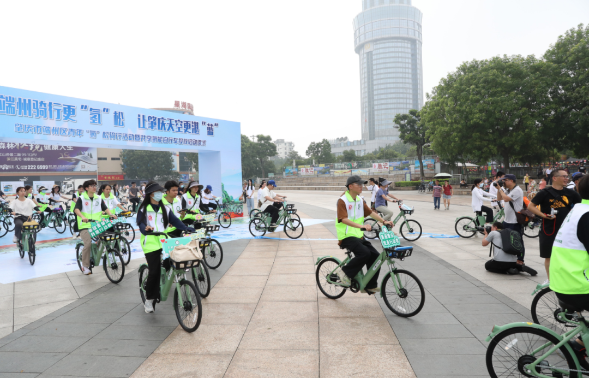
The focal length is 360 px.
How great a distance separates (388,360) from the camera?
326 centimetres

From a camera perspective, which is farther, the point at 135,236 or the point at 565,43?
the point at 565,43

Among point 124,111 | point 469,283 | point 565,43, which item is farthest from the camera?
point 565,43

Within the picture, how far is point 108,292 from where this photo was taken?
555cm

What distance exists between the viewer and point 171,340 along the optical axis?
382 cm

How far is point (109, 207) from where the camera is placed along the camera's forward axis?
7.32 m

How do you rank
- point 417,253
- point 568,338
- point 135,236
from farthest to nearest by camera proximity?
point 135,236 > point 417,253 > point 568,338

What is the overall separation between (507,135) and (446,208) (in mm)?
9489

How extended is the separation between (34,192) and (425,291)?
2452 cm

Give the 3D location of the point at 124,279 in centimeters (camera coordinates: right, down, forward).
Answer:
(-291, 156, 624)

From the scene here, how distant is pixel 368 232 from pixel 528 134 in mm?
18056

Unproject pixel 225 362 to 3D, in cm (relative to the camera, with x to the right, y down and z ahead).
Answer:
(-63, 158, 331)

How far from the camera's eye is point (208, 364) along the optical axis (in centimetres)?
329

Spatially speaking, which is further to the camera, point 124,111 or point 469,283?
point 124,111

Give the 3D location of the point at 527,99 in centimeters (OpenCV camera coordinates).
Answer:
(1486, -568, 2319)

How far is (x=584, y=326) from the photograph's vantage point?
2.46m

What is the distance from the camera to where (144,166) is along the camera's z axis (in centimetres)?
5062

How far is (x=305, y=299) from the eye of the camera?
503 centimetres

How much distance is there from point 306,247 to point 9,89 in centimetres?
964

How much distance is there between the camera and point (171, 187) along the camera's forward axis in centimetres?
486

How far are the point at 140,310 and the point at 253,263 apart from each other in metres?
2.84

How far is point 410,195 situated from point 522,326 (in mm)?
26939

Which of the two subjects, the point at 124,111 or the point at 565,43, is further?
the point at 565,43
